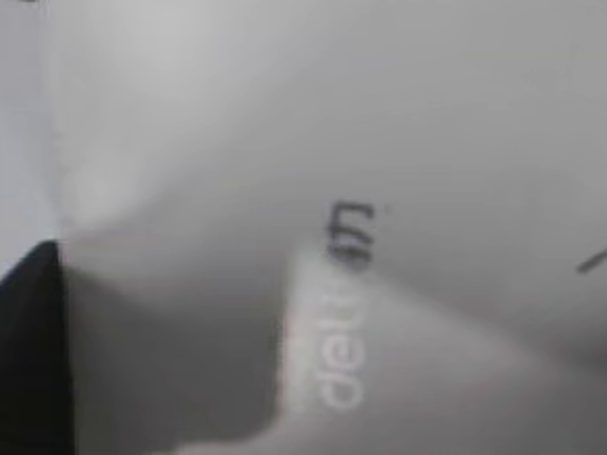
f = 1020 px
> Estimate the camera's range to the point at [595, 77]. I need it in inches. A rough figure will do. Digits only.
4
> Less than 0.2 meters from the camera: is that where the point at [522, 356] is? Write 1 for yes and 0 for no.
1
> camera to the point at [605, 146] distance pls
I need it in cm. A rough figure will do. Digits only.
9
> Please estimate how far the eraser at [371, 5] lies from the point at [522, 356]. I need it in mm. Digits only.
37
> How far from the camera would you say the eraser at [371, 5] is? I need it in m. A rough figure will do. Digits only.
0.09
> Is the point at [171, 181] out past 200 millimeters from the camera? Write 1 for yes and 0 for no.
0
